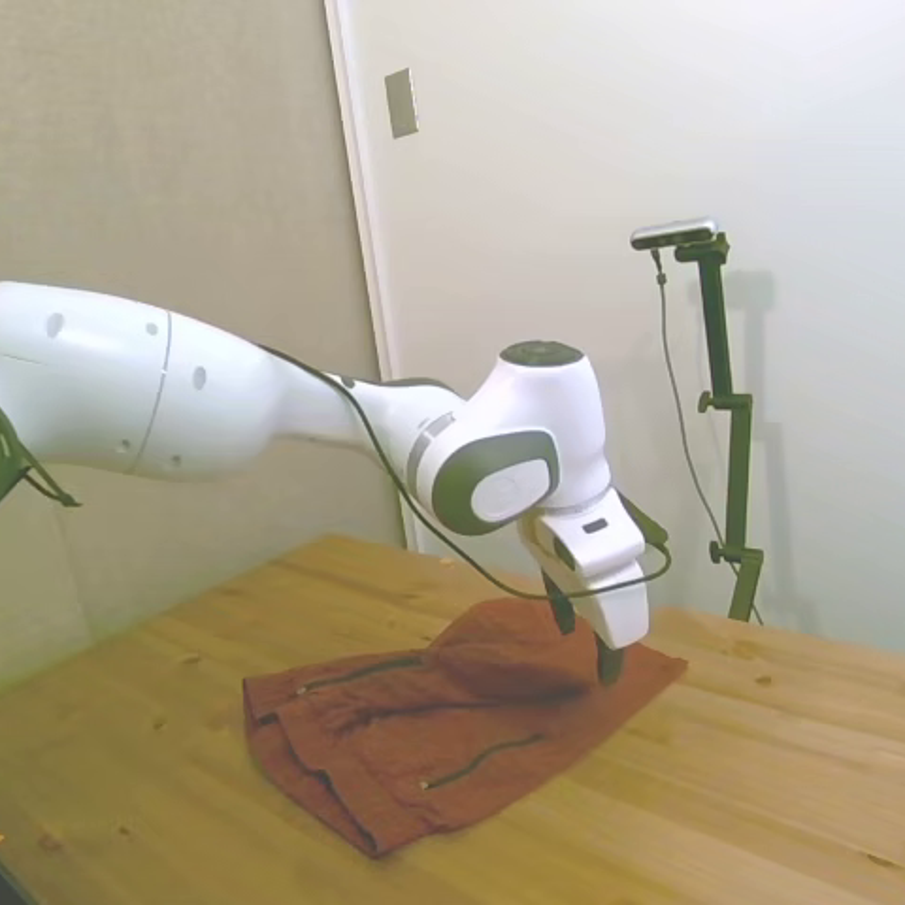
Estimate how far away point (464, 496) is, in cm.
56.2
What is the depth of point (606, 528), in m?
0.623
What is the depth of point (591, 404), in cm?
60.1
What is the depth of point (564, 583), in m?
0.707
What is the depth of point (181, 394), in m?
0.429
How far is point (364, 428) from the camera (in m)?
0.640
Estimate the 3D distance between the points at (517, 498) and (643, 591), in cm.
14.3
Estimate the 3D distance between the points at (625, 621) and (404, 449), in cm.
23.6
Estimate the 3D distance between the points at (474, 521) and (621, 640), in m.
0.176
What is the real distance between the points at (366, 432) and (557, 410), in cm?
16.7
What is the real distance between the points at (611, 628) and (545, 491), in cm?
13.6
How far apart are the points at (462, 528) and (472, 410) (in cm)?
9.4
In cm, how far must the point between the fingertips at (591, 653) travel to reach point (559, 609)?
5.4
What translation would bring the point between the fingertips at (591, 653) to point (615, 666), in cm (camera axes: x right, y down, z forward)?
1.2, -0.3, -5.8
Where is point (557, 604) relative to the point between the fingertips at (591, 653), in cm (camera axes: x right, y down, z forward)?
-3.3, -4.7, 1.7
